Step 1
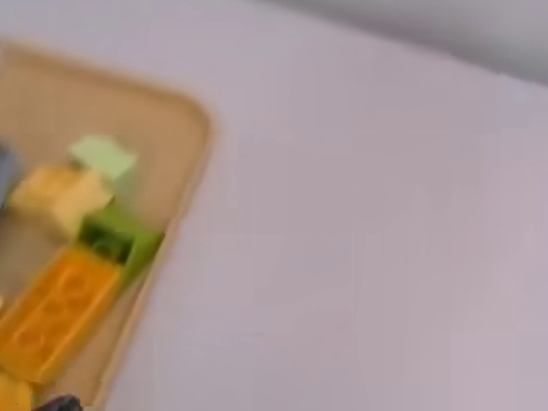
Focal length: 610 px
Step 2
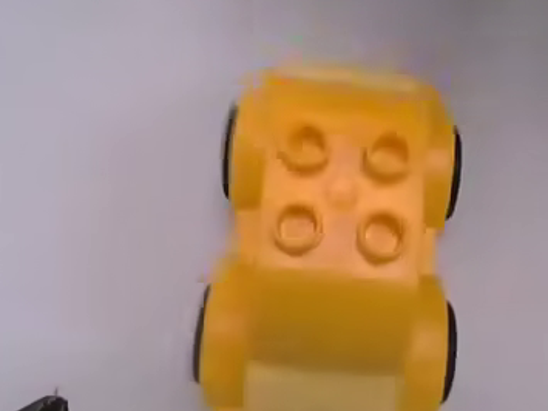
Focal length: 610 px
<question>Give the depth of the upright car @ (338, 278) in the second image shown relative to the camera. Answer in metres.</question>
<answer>0.120</answer>
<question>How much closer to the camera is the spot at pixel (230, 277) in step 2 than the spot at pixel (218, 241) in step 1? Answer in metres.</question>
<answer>0.219</answer>
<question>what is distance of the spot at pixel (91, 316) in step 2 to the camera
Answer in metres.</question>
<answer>0.167</answer>
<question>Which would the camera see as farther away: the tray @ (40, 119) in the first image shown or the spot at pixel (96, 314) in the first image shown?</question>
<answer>tray @ (40, 119) in the first image shown</answer>
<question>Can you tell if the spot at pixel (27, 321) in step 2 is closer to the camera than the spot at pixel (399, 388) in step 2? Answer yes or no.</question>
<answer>no</answer>
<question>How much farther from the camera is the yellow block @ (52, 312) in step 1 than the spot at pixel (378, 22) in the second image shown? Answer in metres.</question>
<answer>0.115</answer>
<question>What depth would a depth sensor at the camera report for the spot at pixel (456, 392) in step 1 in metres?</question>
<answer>0.317</answer>
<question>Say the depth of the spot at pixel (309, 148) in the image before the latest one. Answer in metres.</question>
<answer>0.401</answer>
